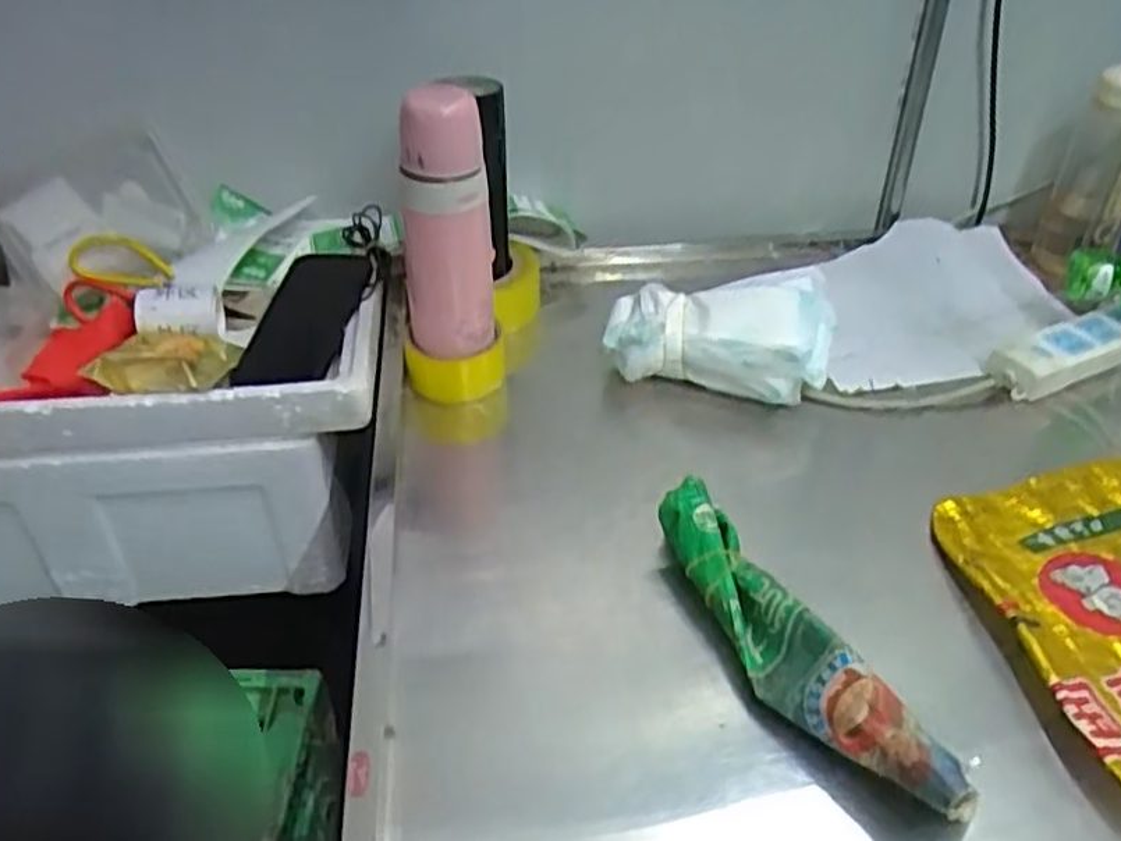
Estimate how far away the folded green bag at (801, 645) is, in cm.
55.1
